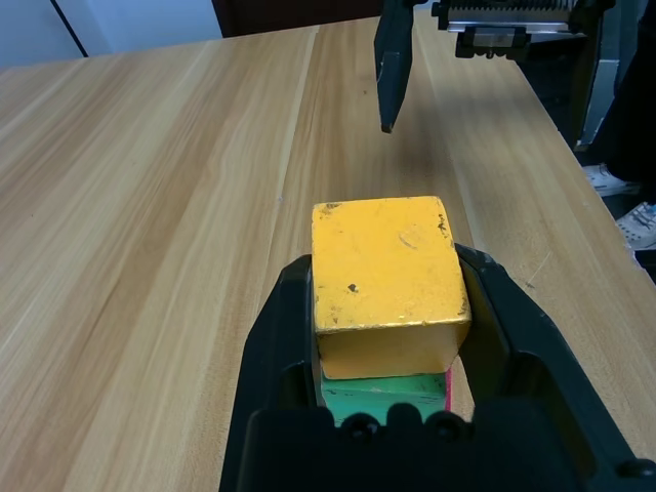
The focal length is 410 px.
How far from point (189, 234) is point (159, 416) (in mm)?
135

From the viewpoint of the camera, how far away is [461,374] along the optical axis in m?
0.20

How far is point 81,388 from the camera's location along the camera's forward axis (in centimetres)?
22.3

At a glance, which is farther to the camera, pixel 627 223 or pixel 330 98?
pixel 627 223

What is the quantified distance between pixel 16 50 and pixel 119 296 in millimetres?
1696

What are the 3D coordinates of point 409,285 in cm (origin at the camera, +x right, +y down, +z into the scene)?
(2.0, 1.0, 10.7)

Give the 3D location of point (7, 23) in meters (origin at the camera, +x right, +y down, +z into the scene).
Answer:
(-1.114, -0.764, 1.379)

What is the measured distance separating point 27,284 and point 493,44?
1.102 feet

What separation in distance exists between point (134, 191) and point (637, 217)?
1.18 meters

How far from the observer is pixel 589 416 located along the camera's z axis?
0.223 ft

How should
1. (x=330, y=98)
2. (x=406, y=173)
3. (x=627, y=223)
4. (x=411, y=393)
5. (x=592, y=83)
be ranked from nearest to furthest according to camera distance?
1. (x=411, y=393)
2. (x=592, y=83)
3. (x=406, y=173)
4. (x=330, y=98)
5. (x=627, y=223)

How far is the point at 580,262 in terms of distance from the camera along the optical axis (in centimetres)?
23.9

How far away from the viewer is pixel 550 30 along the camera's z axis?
195 millimetres

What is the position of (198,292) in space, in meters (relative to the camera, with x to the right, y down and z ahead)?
(-0.087, 0.030, 0.261)

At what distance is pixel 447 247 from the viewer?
114 millimetres

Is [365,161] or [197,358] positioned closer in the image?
[197,358]

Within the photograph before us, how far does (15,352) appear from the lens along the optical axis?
0.805ft

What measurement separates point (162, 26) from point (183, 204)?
1554mm

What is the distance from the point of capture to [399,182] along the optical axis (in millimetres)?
308

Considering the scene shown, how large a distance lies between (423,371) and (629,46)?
0.15 m

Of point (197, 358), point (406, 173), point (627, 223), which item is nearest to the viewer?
point (197, 358)

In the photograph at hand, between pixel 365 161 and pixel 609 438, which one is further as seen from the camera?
pixel 365 161

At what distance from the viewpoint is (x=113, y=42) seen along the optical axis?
5.216 feet
